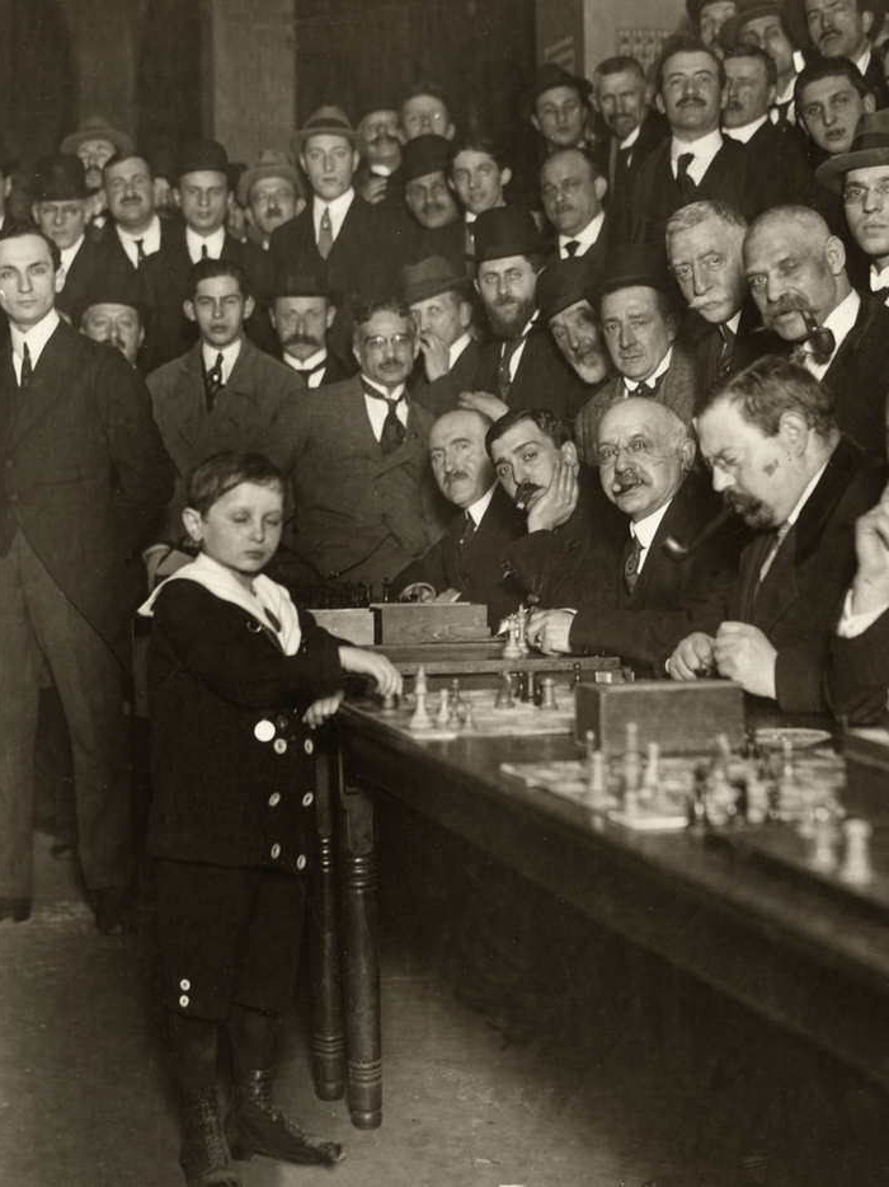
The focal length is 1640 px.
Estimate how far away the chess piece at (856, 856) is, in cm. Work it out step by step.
Edge pixels: (856, 817), (856, 886)
True size ≈ 7.9 cm
Size in the image = 886 − 817 = 69 px
Depth = focal length × true size / size in the image = 1640 × 7.9 / 69 = 187.8 cm
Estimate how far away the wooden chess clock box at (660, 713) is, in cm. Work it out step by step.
Edge pixels: (574, 719), (746, 716)
True size ≈ 29.8 cm
Size in the image = √((746 − 574)² + (719 − 716)²) = 172 px
Depth = focal length × true size / size in the image = 1640 × 29.8 / 172 = 284.1 cm
